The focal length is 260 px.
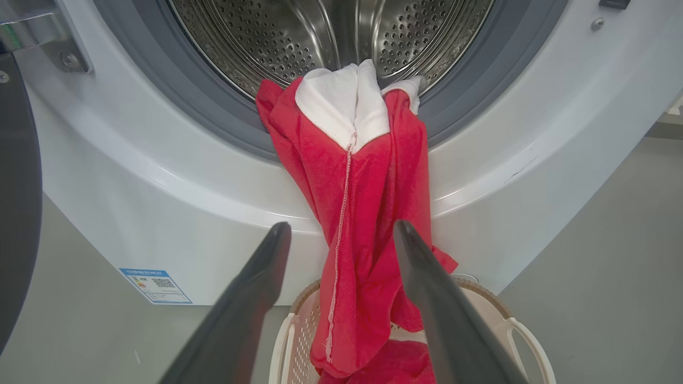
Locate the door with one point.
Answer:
(16,202)

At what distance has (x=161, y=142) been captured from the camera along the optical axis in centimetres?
25.5

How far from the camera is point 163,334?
1.332 ft

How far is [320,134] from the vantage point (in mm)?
241

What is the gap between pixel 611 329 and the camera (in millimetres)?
478

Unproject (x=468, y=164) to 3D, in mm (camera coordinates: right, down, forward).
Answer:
(133, -43, 273)

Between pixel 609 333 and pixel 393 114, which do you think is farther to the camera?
pixel 609 333

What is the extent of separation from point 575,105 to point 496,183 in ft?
0.309

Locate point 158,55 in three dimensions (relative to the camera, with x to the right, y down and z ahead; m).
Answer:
(-0.156, -0.128, 0.217)

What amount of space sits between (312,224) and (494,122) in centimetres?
22.2

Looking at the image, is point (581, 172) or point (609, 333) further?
point (609, 333)

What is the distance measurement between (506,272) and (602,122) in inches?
9.49

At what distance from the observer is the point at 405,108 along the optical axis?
25.6 centimetres

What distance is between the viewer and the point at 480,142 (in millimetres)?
256

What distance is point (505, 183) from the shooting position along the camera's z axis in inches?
10.76

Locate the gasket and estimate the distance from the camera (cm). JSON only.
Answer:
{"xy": [213, 123], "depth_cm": 25.8}

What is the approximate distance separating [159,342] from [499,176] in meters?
0.527

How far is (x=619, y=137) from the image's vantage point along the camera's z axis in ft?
0.714

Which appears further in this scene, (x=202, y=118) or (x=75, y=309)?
(x=75, y=309)

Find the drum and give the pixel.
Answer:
(255, 42)
